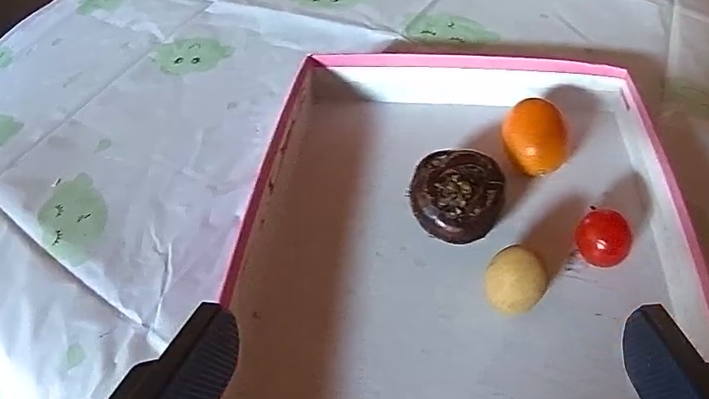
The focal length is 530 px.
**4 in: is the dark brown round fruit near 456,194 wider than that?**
nope

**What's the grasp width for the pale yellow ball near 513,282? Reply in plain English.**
I'd put it at 1.0 in.

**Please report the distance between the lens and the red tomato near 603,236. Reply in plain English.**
Maybe 8.4 in.

